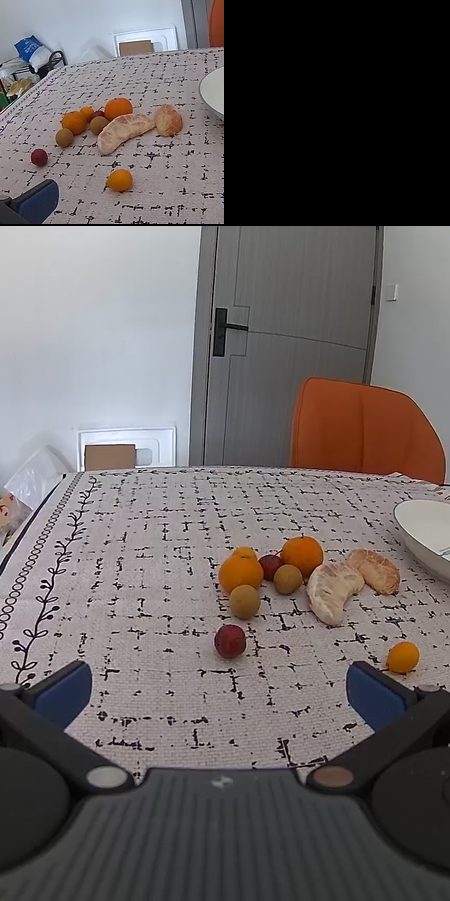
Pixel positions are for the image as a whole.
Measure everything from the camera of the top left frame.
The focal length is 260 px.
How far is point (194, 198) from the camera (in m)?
0.247
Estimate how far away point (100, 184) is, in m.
0.289
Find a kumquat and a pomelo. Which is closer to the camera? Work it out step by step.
Kumquat: at (120, 179), depth ≈ 26.9 cm
Pomelo: at (123, 130), depth ≈ 35.5 cm
Comparison: 26.9 < 35.5
Closer to the camera: kumquat
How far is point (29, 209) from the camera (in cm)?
9.6
